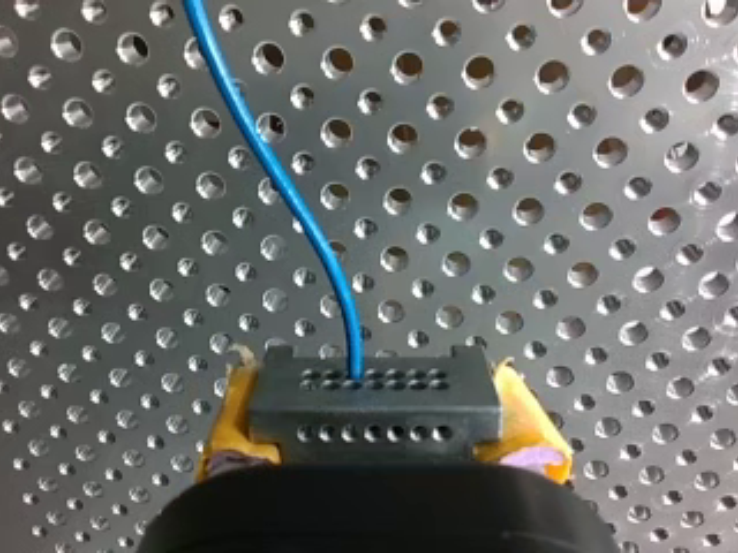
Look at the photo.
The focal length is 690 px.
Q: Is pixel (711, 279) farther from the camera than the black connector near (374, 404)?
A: Yes
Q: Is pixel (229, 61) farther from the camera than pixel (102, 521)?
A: No
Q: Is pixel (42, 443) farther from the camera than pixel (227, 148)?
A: Yes
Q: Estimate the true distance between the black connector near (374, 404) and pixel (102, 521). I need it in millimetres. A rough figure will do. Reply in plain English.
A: Between the black connector near (374, 404) and pixel (102, 521), the distance is 237 mm.
